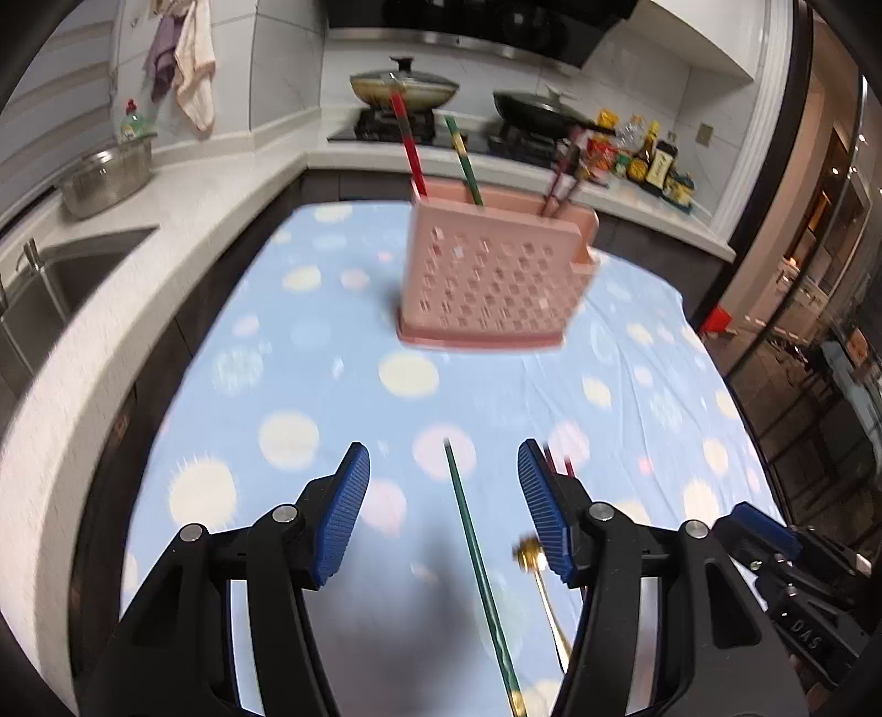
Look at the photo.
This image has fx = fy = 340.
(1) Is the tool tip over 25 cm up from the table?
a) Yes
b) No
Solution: b) No
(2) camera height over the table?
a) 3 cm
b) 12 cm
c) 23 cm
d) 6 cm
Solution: c) 23 cm
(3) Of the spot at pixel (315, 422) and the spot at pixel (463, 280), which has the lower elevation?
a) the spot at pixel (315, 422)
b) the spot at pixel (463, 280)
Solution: a) the spot at pixel (315, 422)
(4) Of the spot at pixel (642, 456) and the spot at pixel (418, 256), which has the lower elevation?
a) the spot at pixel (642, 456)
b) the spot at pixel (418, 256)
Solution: a) the spot at pixel (642, 456)
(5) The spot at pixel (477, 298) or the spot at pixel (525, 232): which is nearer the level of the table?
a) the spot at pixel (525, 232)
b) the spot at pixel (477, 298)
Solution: b) the spot at pixel (477, 298)
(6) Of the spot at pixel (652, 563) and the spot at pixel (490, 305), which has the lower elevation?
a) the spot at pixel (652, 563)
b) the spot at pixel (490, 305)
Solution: b) the spot at pixel (490, 305)
